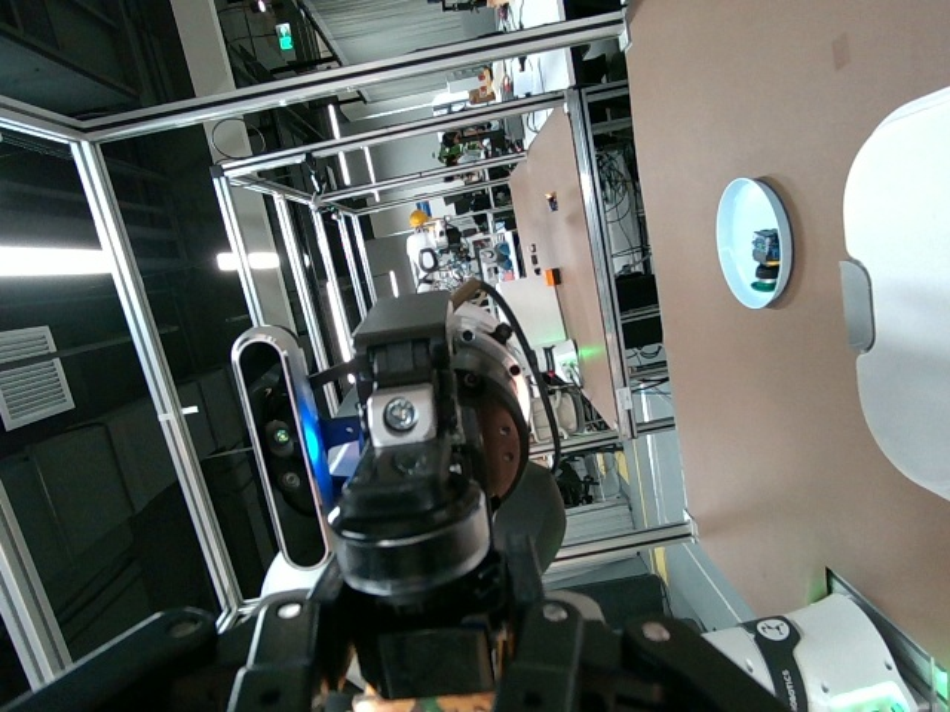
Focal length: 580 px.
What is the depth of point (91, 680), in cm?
9.6
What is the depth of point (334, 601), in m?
0.125
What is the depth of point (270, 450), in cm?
27.3
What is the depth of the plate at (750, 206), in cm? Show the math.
Physical size ≈ 17.5 cm
Edge pixels: (754, 180), (754, 307)
Size in pixels = 307 - 180 = 127 px
Distance = focal length * physical size / size in pixels = 580 * 17.5 / 127 = 79.9 cm
